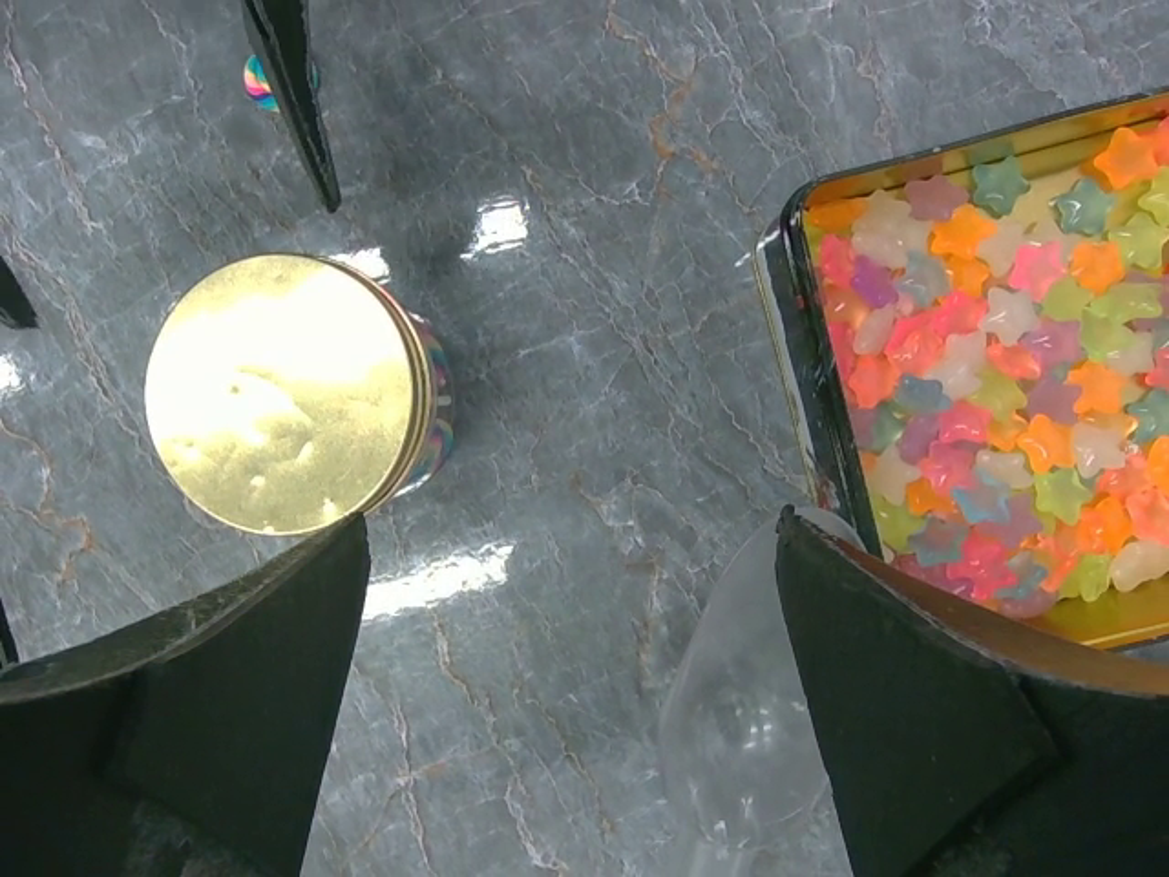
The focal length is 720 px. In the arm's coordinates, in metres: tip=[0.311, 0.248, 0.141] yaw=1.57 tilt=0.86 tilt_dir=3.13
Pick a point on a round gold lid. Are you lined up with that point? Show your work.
Round gold lid: at (282, 401)
Spot straight below the gripper: (571, 491)
Gap right in the picture ≈ -0.083 m
Gap up in the picture ≈ 0.032 m
Picture right, in the arm's axes = (cos(yaw), sin(yaw)) = (cos(1.57), sin(1.57)) = (0.001, 1.000)
Picture up, in the arm's axes = (-sin(yaw), cos(yaw)) = (-1.000, 0.001)
Move = gap right × picture right + gap up × picture up = -0.083 × (0.001, 1.000) + 0.032 × (-1.000, 0.001) = (-0.032, -0.083) m
Goal = tip + move = (0.311, 0.248) + (-0.032, -0.083) = (0.279, 0.165) m
Length of the move = √((-0.032)² + (-0.083)²) = 0.089 m
Lined up (within 0.02 m)? 0.089 ≥ 0.02, so no
